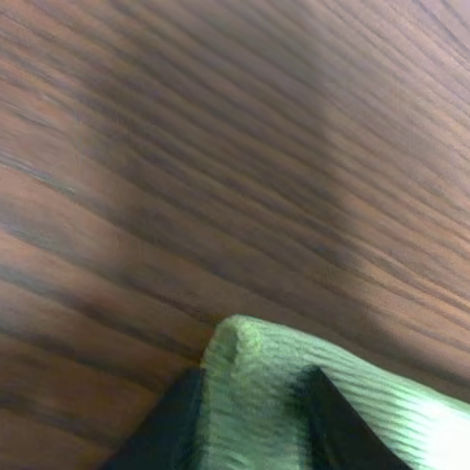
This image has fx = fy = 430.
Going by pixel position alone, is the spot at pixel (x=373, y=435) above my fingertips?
No.

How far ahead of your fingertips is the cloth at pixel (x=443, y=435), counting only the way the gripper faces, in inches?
0.9 inches from the fingertips.

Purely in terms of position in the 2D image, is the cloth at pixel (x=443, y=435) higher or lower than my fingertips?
In the 2D image, the cloth at pixel (x=443, y=435) appears lower than the fingertips.

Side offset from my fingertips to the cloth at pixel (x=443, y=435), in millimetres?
It comes to 64 millimetres right.

